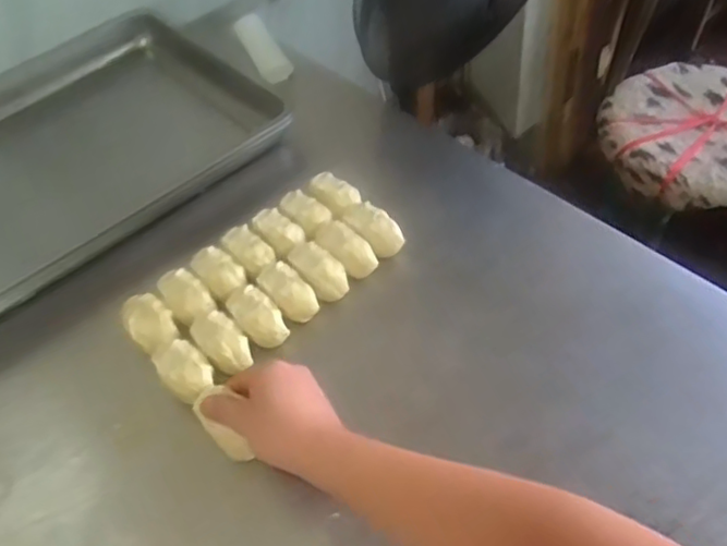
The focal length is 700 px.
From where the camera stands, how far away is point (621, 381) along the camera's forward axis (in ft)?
2.059

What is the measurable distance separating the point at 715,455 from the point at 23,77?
1004mm

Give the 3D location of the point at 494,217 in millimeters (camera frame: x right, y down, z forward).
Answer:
(151, -65, 800)

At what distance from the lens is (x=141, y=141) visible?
3.810 feet

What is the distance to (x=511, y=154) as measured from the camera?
1590mm

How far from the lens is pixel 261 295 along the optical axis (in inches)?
28.22

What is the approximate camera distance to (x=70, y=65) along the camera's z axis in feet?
3.439

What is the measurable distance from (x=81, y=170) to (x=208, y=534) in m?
0.734

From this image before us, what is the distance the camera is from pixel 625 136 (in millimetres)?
1096

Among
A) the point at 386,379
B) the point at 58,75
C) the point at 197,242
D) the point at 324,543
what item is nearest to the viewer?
the point at 324,543

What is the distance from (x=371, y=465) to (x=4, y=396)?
1.481ft

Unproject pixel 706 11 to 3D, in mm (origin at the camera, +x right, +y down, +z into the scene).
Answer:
(873, -665, 1722)

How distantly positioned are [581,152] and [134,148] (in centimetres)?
100.1

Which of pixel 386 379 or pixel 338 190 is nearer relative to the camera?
pixel 386 379

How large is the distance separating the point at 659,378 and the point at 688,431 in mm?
50

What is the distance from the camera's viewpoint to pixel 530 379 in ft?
2.110

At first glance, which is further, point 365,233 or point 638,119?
point 638,119

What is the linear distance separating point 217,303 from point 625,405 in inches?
15.97

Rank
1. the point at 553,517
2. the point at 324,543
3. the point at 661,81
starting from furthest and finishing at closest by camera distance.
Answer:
the point at 661,81 → the point at 324,543 → the point at 553,517

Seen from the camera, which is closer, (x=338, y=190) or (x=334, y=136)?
(x=338, y=190)

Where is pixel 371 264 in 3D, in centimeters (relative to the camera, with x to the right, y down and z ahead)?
(0.8, -1.0, 74.5)

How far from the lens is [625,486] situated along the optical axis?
593 millimetres

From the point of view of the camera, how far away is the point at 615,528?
39.8cm
